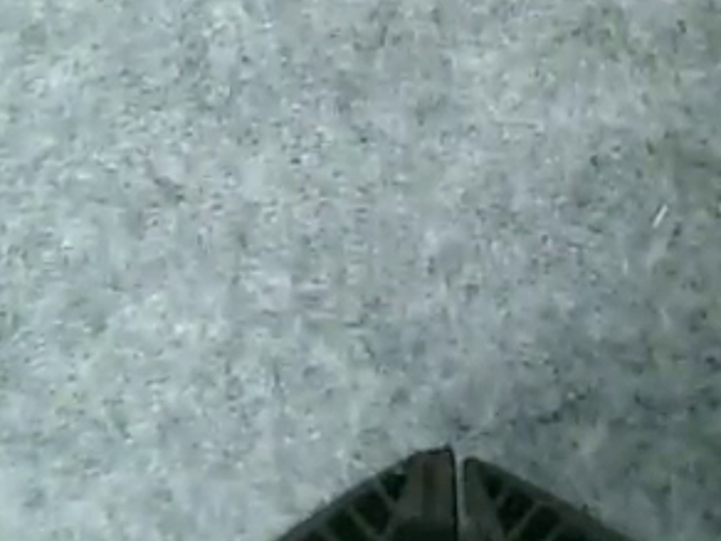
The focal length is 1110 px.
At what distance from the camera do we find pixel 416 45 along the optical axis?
0.175 meters

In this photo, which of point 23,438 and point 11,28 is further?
point 11,28

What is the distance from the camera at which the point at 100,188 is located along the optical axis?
17.7 centimetres

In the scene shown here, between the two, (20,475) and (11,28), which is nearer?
(20,475)

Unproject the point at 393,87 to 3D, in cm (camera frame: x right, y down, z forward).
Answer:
(0.5, -2.8, 17.3)

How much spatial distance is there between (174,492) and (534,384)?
53mm

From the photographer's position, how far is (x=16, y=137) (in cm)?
18.2

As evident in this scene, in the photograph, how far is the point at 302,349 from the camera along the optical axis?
16.4 centimetres

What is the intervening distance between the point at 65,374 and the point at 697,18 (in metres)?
0.108

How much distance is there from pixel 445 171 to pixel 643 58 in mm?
35

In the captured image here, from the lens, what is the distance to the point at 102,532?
161mm

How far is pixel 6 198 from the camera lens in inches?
7.05

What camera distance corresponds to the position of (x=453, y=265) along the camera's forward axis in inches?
6.44

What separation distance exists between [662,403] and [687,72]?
2.02 inches

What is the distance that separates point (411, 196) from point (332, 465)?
0.136 ft

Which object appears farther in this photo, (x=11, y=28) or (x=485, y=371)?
(x=11, y=28)

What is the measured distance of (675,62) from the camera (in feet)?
0.546

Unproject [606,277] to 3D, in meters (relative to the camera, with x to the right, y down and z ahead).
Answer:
(0.035, 0.001, 0.159)

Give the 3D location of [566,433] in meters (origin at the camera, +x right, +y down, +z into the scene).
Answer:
(0.029, 0.023, 0.153)

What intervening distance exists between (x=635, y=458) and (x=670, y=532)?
0.011 meters

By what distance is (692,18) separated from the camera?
0.551ft
